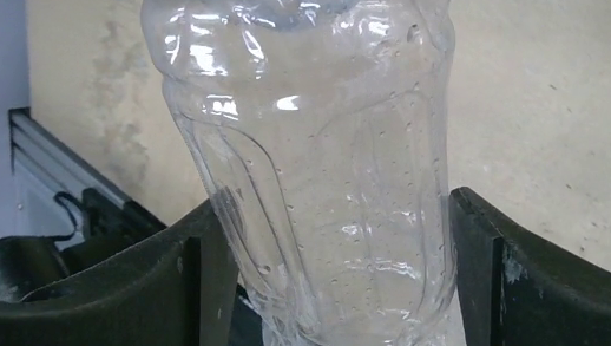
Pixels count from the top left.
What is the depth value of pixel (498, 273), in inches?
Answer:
about 3.8 in
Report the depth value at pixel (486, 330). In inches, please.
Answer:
about 4.3 in
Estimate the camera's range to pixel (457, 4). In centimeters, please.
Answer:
about 26.2 cm
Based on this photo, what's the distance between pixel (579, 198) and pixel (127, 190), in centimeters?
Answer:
about 44.4 cm
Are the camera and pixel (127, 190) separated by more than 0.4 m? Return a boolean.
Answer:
true
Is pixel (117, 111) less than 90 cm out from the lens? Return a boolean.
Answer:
true
